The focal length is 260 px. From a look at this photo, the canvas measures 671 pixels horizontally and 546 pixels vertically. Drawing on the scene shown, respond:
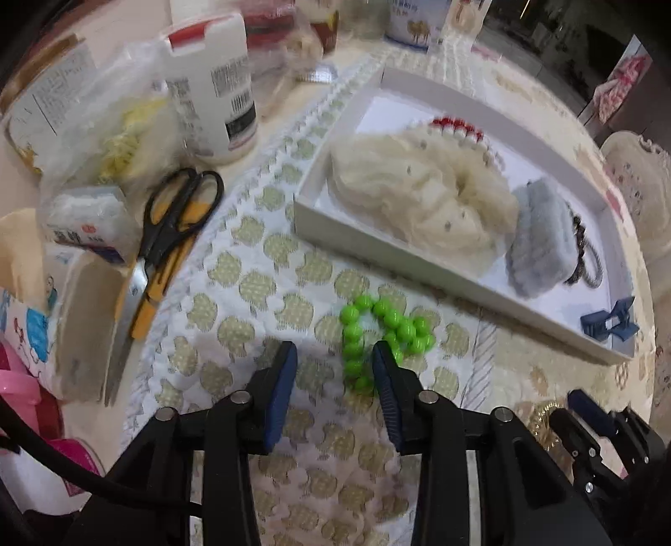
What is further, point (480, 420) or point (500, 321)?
point (500, 321)

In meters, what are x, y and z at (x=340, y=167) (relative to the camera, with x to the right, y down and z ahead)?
(0.003, -0.065, 0.136)

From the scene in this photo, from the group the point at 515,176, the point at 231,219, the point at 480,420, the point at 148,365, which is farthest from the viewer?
the point at 515,176

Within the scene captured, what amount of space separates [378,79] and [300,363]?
0.255 metres

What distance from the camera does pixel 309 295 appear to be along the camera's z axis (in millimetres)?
134

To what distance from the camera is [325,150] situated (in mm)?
134

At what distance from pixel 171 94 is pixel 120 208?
77 millimetres

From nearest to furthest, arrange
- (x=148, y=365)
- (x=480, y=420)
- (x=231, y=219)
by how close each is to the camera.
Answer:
(x=480, y=420)
(x=148, y=365)
(x=231, y=219)

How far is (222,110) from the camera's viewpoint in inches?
4.80

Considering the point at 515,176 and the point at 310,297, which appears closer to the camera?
the point at 310,297

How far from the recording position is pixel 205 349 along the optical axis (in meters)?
0.117

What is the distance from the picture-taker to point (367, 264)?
5.65 inches

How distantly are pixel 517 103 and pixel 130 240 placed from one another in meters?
0.544

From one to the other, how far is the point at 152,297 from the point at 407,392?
0.141m

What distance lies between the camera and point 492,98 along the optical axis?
0.260 meters

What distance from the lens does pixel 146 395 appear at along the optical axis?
0.342 feet

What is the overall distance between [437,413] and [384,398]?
0.091 feet

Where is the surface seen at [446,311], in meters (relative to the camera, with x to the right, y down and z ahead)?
(0.065, 0.017, 0.140)

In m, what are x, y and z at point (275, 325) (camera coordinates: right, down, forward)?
(-0.030, 0.022, 0.126)

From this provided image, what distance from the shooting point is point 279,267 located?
0.136 m

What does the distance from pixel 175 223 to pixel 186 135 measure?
0.063m

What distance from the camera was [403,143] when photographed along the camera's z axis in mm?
139
